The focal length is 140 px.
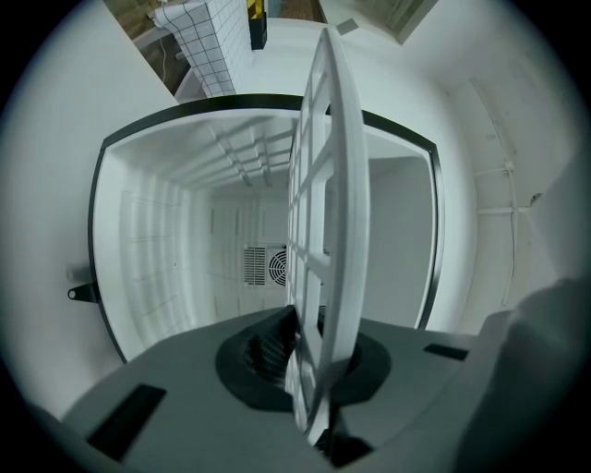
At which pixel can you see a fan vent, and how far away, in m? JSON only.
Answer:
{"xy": [273, 267], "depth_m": 0.307}

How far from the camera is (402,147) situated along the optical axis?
11.6cm

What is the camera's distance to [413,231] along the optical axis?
0.475ft

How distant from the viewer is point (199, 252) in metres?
0.294

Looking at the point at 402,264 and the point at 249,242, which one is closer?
the point at 402,264

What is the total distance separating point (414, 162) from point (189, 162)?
0.973 ft

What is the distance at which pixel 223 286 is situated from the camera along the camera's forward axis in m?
0.303

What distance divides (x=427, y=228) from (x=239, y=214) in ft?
1.084

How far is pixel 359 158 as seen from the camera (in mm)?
41

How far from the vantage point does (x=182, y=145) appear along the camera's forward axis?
0.118m

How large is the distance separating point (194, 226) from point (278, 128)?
297 mm

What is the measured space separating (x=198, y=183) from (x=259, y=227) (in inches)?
6.28

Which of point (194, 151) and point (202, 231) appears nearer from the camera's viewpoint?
point (194, 151)

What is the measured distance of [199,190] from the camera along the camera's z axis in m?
0.277

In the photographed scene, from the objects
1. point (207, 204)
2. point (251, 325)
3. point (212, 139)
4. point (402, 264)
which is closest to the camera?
point (251, 325)

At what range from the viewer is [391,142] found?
114 millimetres

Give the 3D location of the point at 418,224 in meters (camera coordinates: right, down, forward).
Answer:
(0.148, -0.015, 0.137)

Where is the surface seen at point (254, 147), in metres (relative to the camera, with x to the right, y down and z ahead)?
(-0.049, -0.105, 0.142)
